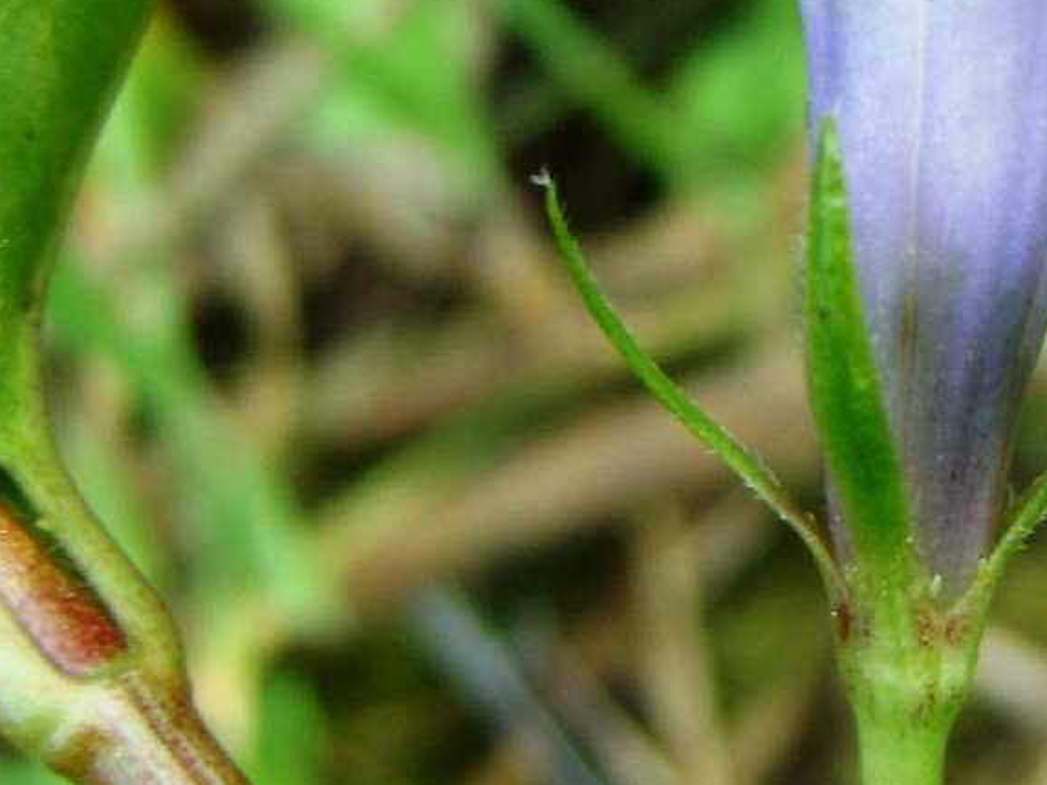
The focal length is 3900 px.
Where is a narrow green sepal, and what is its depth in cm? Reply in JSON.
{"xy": [855, 388], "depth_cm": 8.8}
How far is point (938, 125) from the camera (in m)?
0.095
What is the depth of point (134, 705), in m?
0.087
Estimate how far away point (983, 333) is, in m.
0.094
